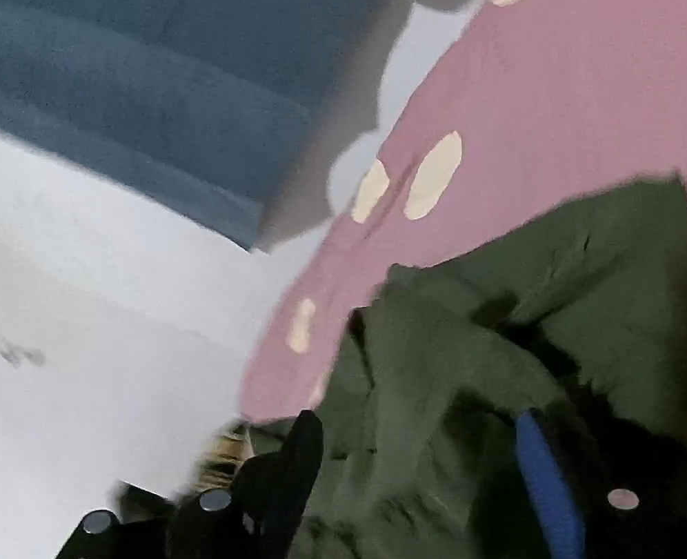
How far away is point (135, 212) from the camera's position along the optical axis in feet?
3.553

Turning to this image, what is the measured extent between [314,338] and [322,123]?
1.456 ft

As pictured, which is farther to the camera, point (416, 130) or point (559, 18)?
point (416, 130)

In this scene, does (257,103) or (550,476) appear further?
(257,103)

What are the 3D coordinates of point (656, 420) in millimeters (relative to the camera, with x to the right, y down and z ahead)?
(100, 46, 105)

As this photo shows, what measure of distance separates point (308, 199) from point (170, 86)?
1.359ft

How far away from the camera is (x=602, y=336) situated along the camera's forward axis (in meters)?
0.144

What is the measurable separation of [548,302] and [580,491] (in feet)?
0.401

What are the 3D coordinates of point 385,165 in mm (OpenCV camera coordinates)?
(54, -157, 571)

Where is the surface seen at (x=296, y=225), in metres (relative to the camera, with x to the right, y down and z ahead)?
(-0.116, -0.132, 1.037)

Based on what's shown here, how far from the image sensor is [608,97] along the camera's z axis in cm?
20.1

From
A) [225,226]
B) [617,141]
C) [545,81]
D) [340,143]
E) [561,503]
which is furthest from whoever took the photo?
[225,226]

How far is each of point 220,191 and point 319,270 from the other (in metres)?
0.303

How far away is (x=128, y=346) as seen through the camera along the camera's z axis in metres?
1.339

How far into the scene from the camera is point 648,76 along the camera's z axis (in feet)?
0.562

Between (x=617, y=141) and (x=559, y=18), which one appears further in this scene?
(x=559, y=18)

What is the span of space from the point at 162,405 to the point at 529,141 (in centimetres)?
136.3

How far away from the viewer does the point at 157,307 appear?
4.574ft

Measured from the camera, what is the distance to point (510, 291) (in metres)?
0.222

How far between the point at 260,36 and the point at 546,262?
626 mm

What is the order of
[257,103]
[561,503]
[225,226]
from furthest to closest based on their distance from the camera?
[225,226] > [257,103] > [561,503]

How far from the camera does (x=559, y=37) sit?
0.270 m

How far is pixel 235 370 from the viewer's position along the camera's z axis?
148.2 cm
